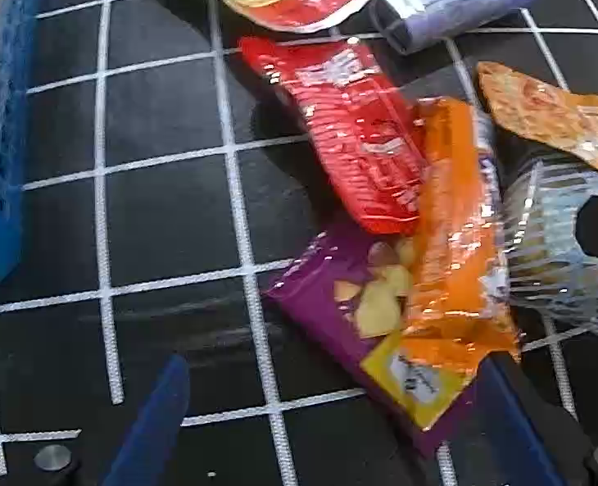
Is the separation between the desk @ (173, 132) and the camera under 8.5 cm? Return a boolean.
False
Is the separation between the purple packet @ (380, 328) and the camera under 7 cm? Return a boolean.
False
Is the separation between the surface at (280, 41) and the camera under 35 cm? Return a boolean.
True
